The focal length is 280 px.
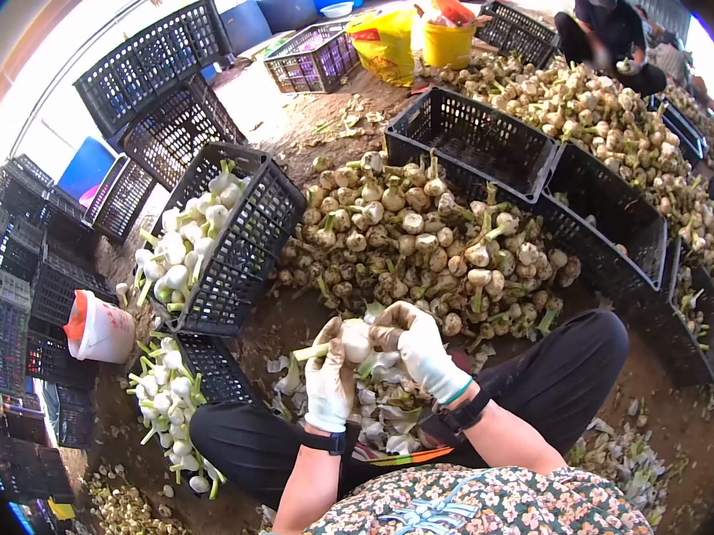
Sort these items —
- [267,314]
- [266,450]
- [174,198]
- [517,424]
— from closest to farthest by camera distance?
[517,424] → [266,450] → [174,198] → [267,314]

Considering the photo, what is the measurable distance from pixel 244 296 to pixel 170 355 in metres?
0.255

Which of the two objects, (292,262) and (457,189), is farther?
(292,262)

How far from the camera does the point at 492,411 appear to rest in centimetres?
29.1

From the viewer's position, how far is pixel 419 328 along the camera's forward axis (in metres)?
0.348

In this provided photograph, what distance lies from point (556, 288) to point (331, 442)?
0.710 meters

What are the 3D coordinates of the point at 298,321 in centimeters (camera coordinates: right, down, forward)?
(-17.5, 15.9, 79.7)

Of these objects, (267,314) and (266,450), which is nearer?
(266,450)

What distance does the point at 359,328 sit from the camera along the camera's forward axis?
369mm

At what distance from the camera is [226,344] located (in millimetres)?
776

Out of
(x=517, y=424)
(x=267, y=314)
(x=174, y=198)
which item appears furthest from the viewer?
(x=267, y=314)

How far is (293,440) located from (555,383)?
0.392m

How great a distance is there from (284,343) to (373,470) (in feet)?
1.555

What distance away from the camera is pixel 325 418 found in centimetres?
32.9

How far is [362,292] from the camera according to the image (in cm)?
74.5

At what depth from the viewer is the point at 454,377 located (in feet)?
1.030

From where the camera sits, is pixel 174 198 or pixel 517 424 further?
pixel 174 198

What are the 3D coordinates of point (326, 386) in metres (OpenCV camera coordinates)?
(-0.041, 0.155, 0.334)

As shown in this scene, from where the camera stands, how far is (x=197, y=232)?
1.915 feet

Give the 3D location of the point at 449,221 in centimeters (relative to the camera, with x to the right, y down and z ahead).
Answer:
(22.4, -11.4, 63.8)

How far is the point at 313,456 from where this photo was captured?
311mm

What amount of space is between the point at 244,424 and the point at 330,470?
0.500 feet

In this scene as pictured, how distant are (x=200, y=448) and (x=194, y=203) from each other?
562mm
